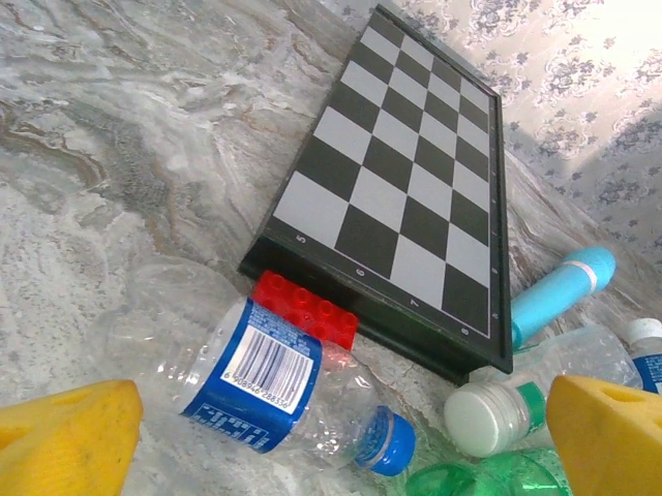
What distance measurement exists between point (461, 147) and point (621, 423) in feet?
1.091

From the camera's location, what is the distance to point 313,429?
0.554ft

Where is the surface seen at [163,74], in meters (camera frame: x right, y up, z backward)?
(-0.124, 0.125, -0.290)

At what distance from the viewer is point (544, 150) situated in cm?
54.2

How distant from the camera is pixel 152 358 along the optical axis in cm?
15.1

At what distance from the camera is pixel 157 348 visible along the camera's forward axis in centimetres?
15.2

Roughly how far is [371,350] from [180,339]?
139 millimetres

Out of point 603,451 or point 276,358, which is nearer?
point 603,451

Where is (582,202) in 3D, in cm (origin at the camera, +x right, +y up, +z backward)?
(35.3, 6.7, -57.6)

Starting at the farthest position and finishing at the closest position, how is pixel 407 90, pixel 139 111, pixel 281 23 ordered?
pixel 281 23 > pixel 407 90 > pixel 139 111

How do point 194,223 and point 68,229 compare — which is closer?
point 68,229

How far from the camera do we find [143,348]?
0.151 meters

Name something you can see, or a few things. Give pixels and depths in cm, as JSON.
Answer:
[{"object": "marble-print sheet", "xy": [114, 124], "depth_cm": 25.0}]

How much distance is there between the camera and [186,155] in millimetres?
266

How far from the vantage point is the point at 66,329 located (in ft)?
0.605

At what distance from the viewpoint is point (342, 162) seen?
0.905 ft

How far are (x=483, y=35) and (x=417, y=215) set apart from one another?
312mm

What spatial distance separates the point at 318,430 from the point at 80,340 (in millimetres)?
116
